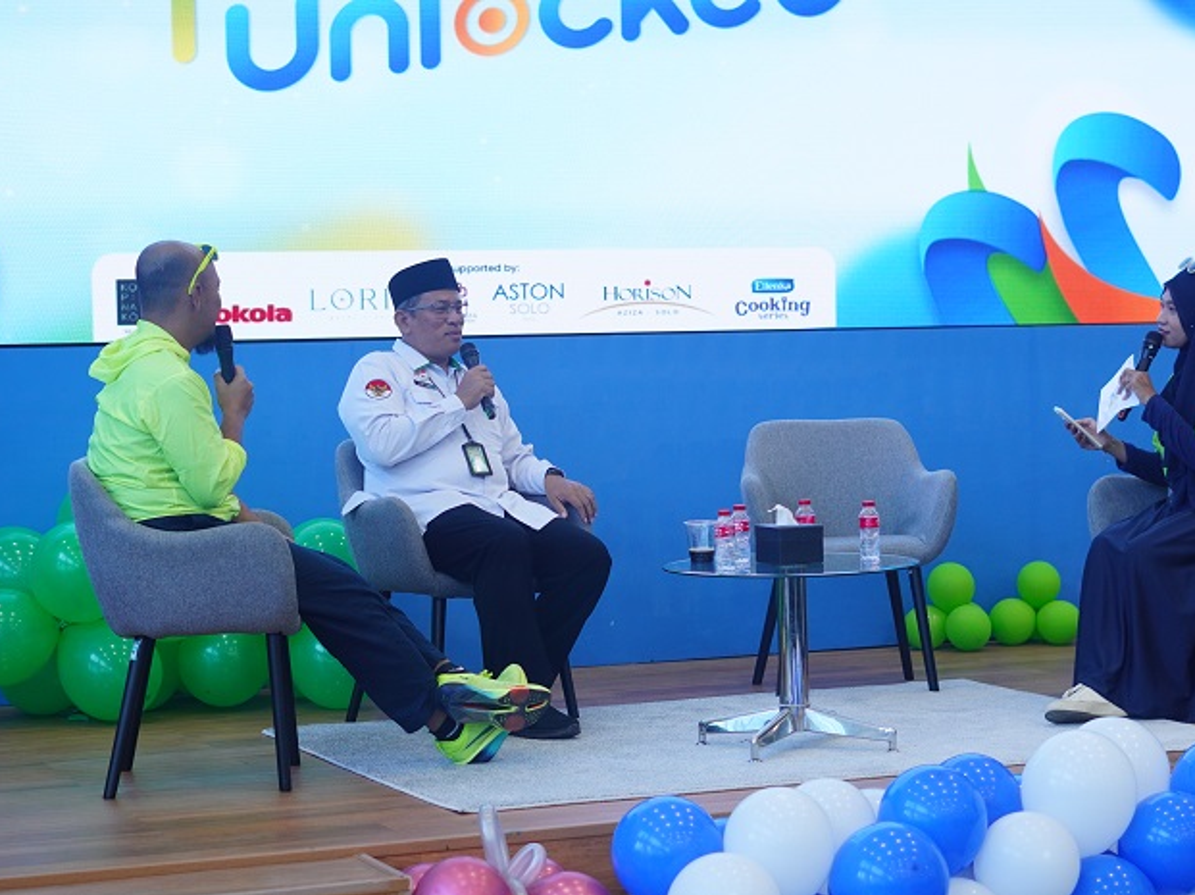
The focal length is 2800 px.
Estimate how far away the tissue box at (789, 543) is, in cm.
715.6
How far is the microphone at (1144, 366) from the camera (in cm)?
785.0
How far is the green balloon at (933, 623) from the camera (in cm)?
950.0
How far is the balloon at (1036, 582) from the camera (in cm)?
958.0
